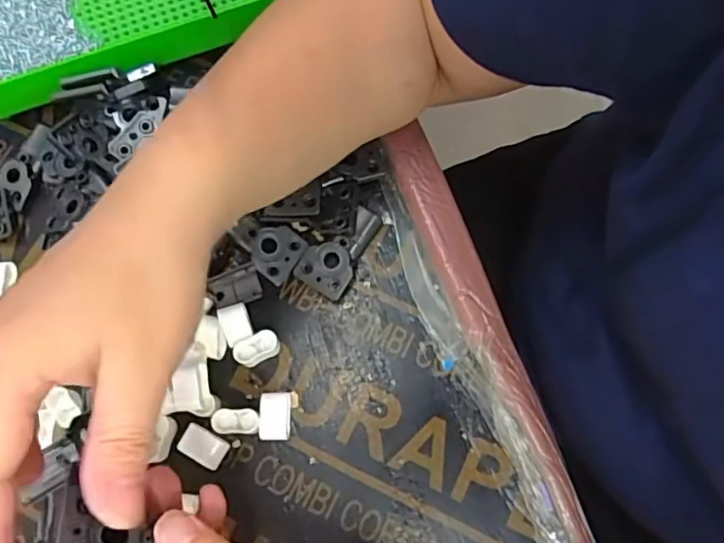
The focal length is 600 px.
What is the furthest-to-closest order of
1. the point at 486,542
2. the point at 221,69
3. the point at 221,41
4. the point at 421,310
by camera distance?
the point at 221,41, the point at 421,310, the point at 486,542, the point at 221,69

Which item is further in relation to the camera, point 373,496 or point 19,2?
point 19,2

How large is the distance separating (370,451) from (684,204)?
0.21 meters

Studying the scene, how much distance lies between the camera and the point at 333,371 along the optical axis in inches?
13.91

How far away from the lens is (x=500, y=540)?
32.1 cm

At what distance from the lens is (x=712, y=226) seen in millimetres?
230

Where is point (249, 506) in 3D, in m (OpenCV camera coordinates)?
(-0.062, 0.131, 0.333)

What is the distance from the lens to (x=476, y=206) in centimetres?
55.7

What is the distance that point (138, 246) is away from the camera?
21.9cm

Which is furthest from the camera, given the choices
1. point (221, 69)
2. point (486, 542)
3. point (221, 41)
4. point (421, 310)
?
point (221, 41)

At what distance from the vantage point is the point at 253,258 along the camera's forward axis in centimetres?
36.8

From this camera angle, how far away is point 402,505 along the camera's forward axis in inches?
12.98

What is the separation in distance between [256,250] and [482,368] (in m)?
0.15

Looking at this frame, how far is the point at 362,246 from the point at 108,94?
0.614ft

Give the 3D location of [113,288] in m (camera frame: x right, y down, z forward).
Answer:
(-0.088, 0.006, 0.213)

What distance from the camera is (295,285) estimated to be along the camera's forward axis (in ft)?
1.22

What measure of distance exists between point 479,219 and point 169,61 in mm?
295

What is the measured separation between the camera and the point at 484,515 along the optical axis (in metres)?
0.33

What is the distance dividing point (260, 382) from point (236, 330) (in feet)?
0.11

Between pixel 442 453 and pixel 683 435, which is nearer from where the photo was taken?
pixel 683 435

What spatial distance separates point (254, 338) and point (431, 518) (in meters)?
0.14

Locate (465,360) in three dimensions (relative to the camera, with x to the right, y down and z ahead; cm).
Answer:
(6.1, 5.2, 35.1)

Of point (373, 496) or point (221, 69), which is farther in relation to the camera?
point (373, 496)
